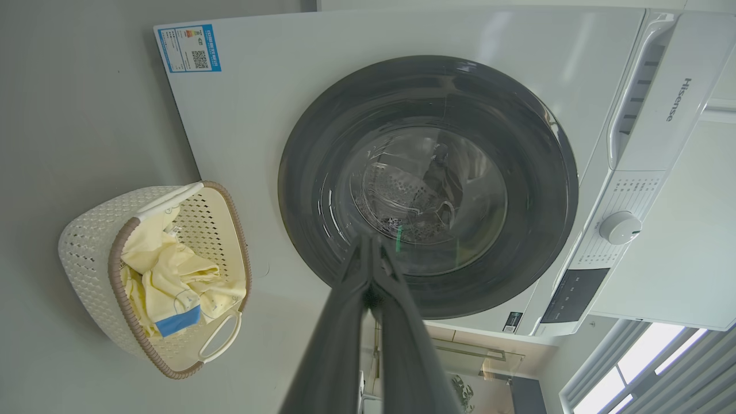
For this image, determine the depth of the door @ 428,183. [inches] Just the number.
20.2
what is distance of the spot at 470,226 to the camera
[inches] Just the number.
19.9
I want to know how far the spot at 207,194 is from the camera. [inches] Just the number.
18.8
depth of the spot at 146,214
[inches] Just the number.
13.0
What's the camera's distance to the spot at 296,196? [inches] Just the number.
19.2
Quick one: the spot at 366,105 or the spot at 222,316, which is farther out from the camera?
spot at 222,316
Checking: how far is the spot at 183,25 from my camera right now? [inches] Just the number.
15.9
